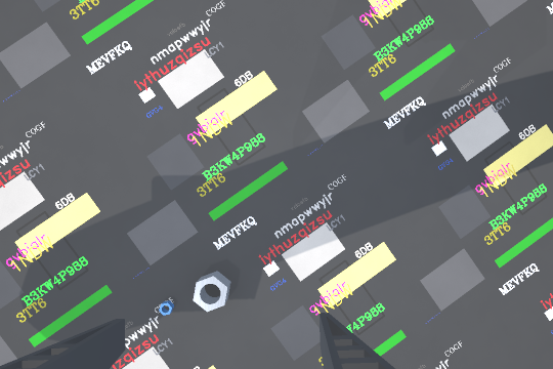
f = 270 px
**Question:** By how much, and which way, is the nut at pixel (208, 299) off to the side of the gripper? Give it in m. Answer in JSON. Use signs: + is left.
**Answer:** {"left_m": 0.041}

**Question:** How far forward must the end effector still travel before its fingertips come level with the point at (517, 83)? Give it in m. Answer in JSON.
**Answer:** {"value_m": 0.127}

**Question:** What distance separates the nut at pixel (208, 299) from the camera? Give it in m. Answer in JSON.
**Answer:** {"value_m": 0.229}

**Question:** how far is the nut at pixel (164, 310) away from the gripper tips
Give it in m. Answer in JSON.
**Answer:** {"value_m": 0.149}

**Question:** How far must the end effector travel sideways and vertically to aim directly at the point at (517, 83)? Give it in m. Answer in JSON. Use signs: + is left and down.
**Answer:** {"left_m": -0.232, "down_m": -0.152}

